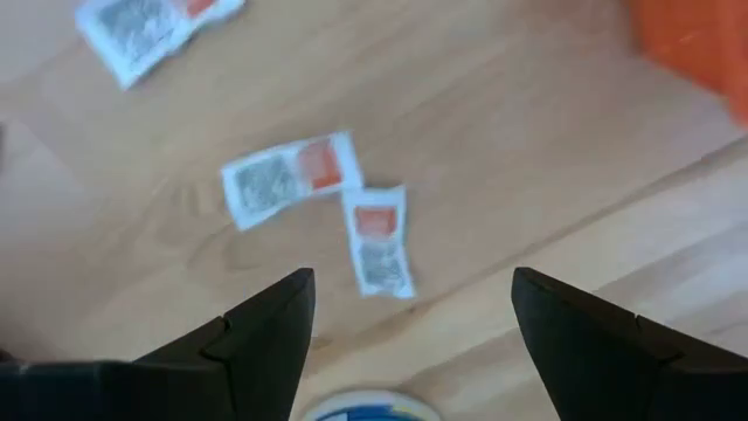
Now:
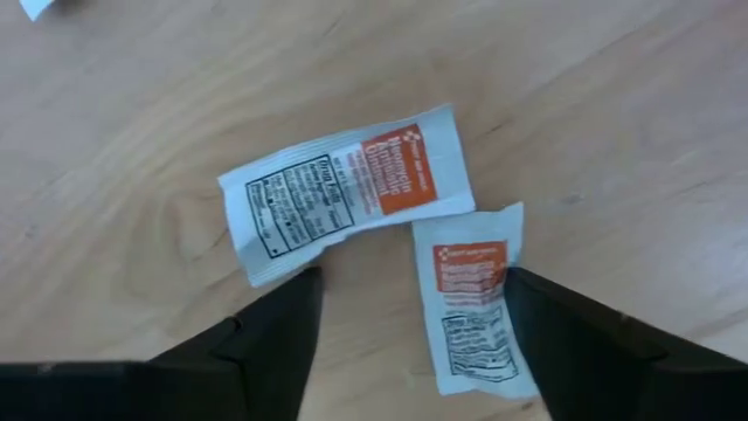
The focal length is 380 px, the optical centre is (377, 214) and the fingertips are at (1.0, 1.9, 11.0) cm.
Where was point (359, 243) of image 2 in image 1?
[301, 205]
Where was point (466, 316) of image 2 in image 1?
[374, 248]
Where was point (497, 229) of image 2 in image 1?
[390, 199]
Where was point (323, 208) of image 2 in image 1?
[279, 186]
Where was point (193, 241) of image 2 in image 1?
[204, 206]
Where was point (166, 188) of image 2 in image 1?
[189, 177]
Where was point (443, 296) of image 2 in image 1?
[361, 236]
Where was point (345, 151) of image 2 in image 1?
[290, 154]
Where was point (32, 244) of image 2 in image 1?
[105, 211]
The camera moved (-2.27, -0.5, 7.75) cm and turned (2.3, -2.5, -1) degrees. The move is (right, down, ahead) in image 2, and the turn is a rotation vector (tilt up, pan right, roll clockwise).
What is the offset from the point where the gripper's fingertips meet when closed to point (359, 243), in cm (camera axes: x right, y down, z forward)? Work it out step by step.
Same point in image 1: (301, 205)
Lens distortion: small
Without the rotation = (301, 205) rotated by (-2.3, 2.5, 1) degrees = (318, 219)
Parallax in x = 318 - 359 = -41 px
Pixels from centre = 318 - 377 = -59 px
Depth = (focal length * move right - pixels from centre * move ahead) / parallax = (380 * (-2.27) - (-59) * 7.75) / (-41) = (-862.6 - (-457.25)) / (-41) = -405.35 / (-41) = 9.9 cm
Right of the camera = (x - centre x) * depth / focal length = (359 - 377) * 9.9 / 380 = -0.5 cm
Down from the camera = (y - centre y) * depth / focal length = (243 - 214) * 9.9 / 380 = 0.8 cm
From the fingertips = (right, down, depth) - fingertips = (-0.5, 0.8, 9.9) - (1.0, 1.9, 11.0) = (-1.5, -1.1, -1.1) cm
Between the fingers? maybe
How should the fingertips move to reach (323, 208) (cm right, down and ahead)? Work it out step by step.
Same point in image 1: (279, 186)
Lens distortion: small
Without the rotation = (279, 186) rotated by (-2.3, 2.5, 1) degrees = (297, 200)
Parallax in x = 297 - 323 = -26 px
Pixels from centre = 297 - 377 = -80 px
Depth = (focal length * move right - pixels from centre * move ahead) / parallax = (380 * (-2.27) - (-80) * 7.75) / (-26) = (-862.6 - (-620)) / (-26) = -242.6 / (-26) = 9.3 cm
Right of the camera = (x - centre x) * depth / focal length = (323 - 377) * 9.3 / 380 = -1.3 cm
Down from the camera = (y - centre y) * depth / focal length = (208 - 214) * 9.3 / 380 = -0.1 cm
From the fingertips = (right, down, depth) - fingertips = (-1.3, -0.1, 9.3) - (1.0, 1.9, 11.0) = (-2.3, -2.0, -1.7) cm
Between the fingers? no
